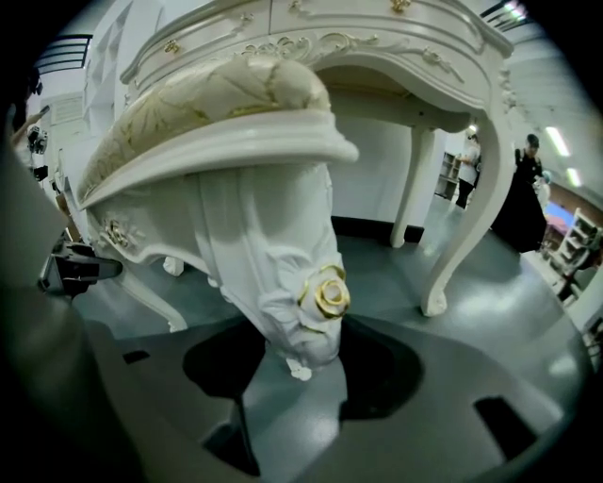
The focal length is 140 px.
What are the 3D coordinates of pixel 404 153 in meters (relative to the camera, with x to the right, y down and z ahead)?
(0.441, -0.388, 0.479)

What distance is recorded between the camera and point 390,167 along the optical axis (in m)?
0.53

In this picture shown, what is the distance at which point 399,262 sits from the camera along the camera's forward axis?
543 millimetres

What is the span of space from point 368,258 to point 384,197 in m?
0.30

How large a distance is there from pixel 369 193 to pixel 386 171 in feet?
0.42

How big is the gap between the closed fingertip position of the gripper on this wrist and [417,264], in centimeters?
66.1

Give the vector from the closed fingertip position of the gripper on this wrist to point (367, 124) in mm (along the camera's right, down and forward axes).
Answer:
(272, -532, 344)

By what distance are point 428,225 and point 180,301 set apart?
1.31m

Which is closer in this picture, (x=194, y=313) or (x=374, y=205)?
(x=194, y=313)

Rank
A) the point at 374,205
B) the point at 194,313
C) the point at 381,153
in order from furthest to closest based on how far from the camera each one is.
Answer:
1. the point at 374,205
2. the point at 381,153
3. the point at 194,313

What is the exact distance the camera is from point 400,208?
0.54 meters

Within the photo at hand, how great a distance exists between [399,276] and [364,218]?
1.107ft

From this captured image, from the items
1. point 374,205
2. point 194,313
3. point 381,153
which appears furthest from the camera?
point 374,205

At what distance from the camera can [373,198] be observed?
2.049 feet

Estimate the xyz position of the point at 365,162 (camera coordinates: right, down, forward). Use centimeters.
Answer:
(27.1, -34.8, 54.2)

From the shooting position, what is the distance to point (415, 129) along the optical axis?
13.94 inches

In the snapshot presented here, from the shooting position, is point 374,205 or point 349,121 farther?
point 374,205

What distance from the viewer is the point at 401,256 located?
22.57 inches

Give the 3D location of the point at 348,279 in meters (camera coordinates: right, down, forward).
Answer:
(0.163, 0.132, 0.489)

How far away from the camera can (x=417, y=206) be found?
0.60 m

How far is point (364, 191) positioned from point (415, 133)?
32.9 centimetres

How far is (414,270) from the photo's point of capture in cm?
49.8

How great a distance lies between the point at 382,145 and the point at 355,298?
0.61 meters

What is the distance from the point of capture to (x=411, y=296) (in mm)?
402

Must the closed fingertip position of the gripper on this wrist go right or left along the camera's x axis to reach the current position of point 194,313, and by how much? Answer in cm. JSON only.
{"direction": "left", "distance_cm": 35.1}
